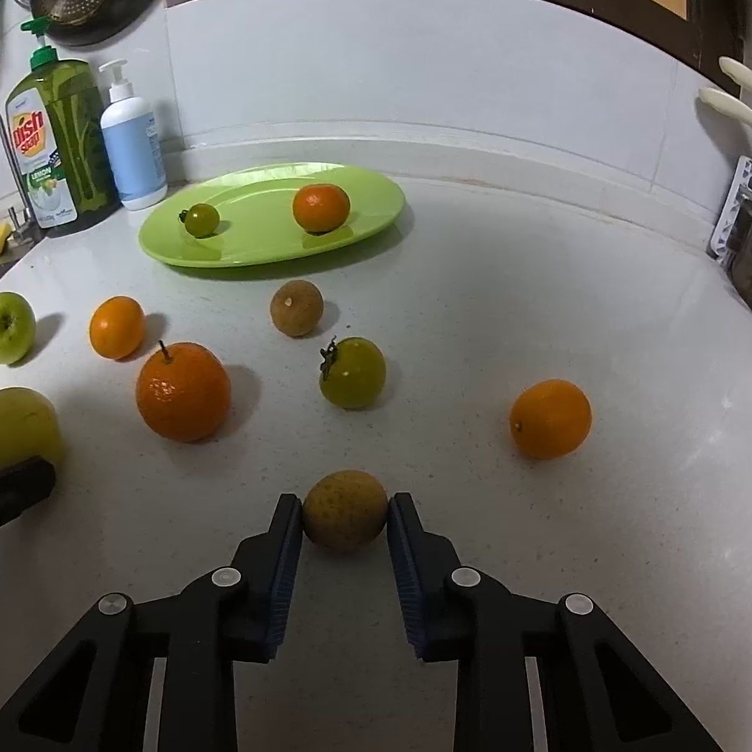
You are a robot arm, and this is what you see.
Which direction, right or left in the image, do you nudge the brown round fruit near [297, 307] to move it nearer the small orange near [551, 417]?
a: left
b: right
b
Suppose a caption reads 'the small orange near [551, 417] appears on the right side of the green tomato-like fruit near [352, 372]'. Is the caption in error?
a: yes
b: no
b
